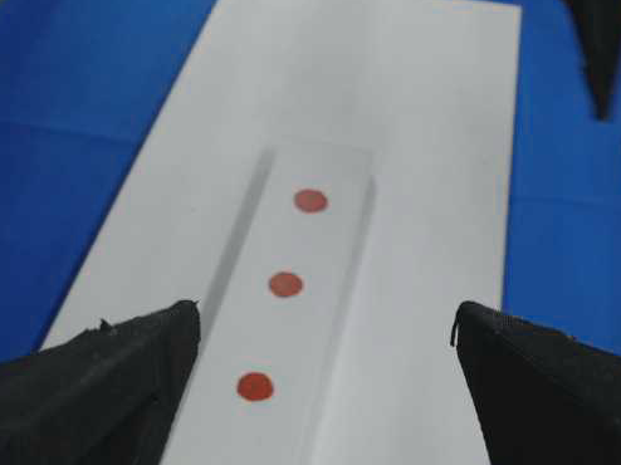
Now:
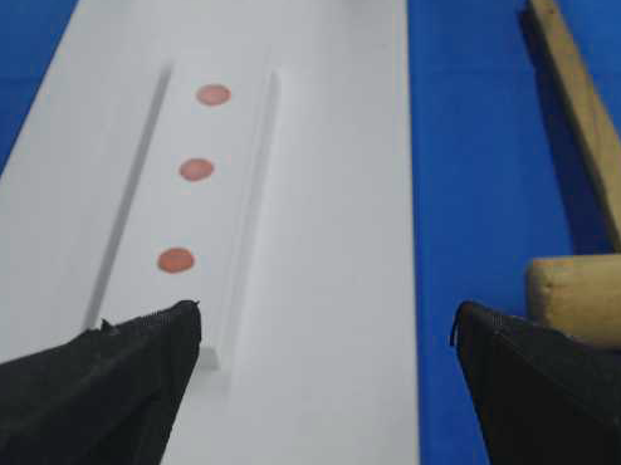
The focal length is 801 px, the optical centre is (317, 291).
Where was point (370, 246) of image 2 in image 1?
[449, 392]
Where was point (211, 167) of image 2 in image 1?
[301, 285]
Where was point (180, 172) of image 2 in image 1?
[269, 286]
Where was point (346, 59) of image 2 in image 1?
[446, 171]
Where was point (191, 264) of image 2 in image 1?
[270, 394]
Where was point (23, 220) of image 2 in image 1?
[106, 306]
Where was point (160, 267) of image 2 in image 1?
[238, 392]
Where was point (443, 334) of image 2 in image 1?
out of view
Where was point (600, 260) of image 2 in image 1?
out of view
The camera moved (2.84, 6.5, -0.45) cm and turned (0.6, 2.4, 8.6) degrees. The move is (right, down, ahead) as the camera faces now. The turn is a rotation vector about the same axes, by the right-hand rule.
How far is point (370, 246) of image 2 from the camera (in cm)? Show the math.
Same point in image 1: (449, 392)
Lens distortion: small
With the camera's turn undone = (449, 392) rotated by (-0.6, -2.4, -8.6) degrees = (429, 382)
Shift in y = 382 - 246 = 136 px
Pixels from centre = 382 - 291 = 91 px
Depth = (focal length * move down - pixels from centre * move ahead) / shift = (801 * 6.5 - 91 * (-0.45)) / 136 = (5206.5 - (-40.95)) / 136 = 5247.45 / 136 = 38.6 cm
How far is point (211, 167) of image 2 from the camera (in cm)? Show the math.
Same point in image 1: (301, 285)
Lens distortion: small
With the camera's turn undone = (301, 285) rotated by (-0.6, -2.4, -8.6) degrees = (267, 298)
Shift in y = 298 - 167 = 131 px
Pixels from centre = 298 - 291 = 7 px
Depth = (focal length * move down - pixels from centre * move ahead) / shift = (801 * 6.5 - 7 * (-0.45)) / 131 = (5206.5 - (-3.15)) / 131 = 5209.65 / 131 = 39.8 cm
